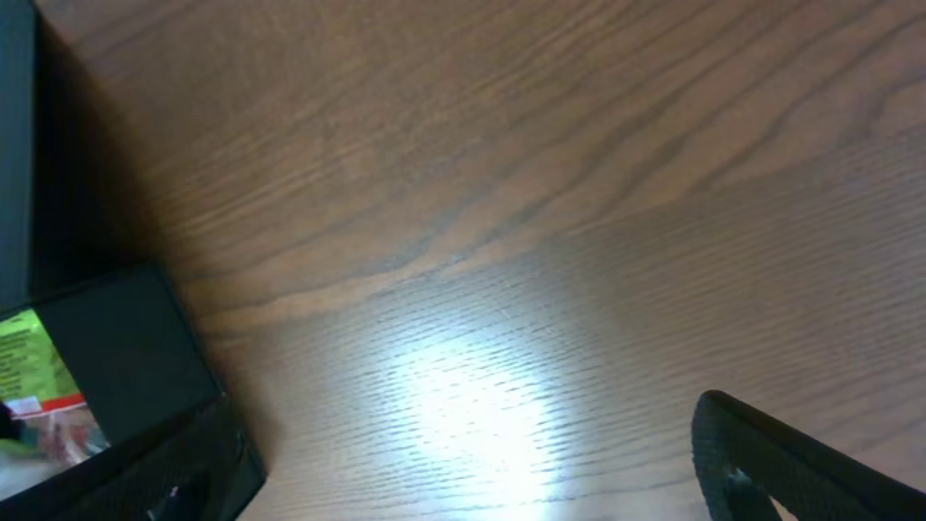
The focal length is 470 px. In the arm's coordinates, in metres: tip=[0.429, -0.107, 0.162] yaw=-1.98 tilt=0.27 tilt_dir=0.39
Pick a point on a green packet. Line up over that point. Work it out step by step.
Green packet: pixel (39, 391)
Going straight down, the gripper lands at: (521, 248)
Gap right in the image ≈ -0.341 m
Gap up in the image ≈ -0.119 m
Image right, in the arm's axes = (cos(yaw), sin(yaw)) = (cos(-1.98), sin(-1.98)) = (-0.398, -0.917)
Image up, in the arm's axes = (-sin(yaw), cos(yaw)) = (0.917, -0.398)
Move = gap right * image right + gap up * image up = -0.341 * (-0.398, -0.917) + (-0.119) * (0.917, -0.398) = (0.027, 0.360) m
Target = tip + move = (0.429, -0.107) + (0.027, 0.360) = (0.456, 0.253) m
Length of the move = sqrt(0.027^2 + 0.360^2) = 0.361 m
Lined up before moving (within 0.02 m)? 0.361 >= 0.02, so no
